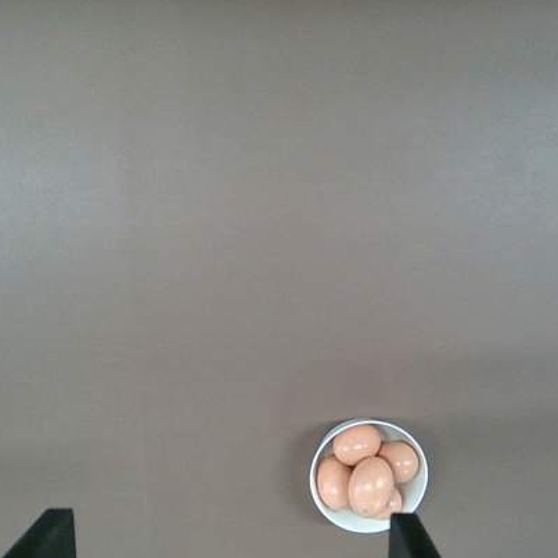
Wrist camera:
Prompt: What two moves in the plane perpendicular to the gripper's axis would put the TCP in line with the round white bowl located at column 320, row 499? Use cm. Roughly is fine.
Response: 6 cm to the right and 16 cm down

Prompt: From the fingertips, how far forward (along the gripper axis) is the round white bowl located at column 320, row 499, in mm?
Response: ~362 mm

